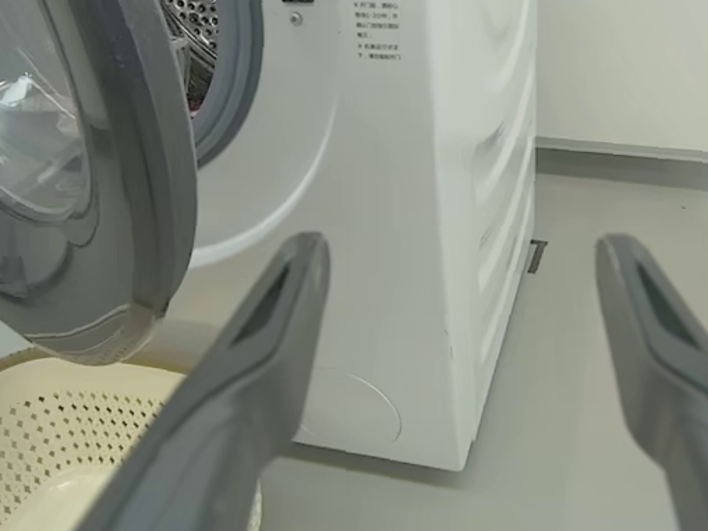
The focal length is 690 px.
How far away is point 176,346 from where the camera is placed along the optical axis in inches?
26.56

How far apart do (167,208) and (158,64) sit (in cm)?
7.2

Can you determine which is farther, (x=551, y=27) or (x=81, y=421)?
(x=551, y=27)

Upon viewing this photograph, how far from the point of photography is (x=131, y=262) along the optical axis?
0.38 meters

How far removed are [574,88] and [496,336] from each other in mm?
465

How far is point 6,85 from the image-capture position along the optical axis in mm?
614

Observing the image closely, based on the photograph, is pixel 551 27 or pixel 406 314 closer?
pixel 406 314

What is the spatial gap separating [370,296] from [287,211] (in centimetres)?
9.4

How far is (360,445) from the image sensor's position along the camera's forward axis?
67.2 cm

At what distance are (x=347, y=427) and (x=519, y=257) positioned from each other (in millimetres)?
351

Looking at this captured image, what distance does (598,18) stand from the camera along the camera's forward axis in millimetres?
928

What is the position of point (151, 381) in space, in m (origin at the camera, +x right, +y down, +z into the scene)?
(-0.187, 0.106, 0.665)

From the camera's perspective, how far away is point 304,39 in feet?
1.53

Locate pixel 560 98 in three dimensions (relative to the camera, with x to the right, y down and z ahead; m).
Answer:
(0.318, -0.261, 1.015)

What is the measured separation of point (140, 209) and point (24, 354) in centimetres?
40.0

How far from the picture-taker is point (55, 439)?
2.358 ft

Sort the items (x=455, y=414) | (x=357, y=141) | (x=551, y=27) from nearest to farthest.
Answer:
(x=357, y=141)
(x=455, y=414)
(x=551, y=27)

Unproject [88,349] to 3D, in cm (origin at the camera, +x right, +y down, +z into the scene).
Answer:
(-17.3, 5.4, 47.2)

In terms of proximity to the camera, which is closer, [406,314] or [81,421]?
[406,314]

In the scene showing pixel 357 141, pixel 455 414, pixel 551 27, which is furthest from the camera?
pixel 551 27

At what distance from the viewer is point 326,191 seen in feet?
1.68

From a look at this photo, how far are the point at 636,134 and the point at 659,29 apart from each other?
165 millimetres

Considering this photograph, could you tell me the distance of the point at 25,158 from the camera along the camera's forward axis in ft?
1.95
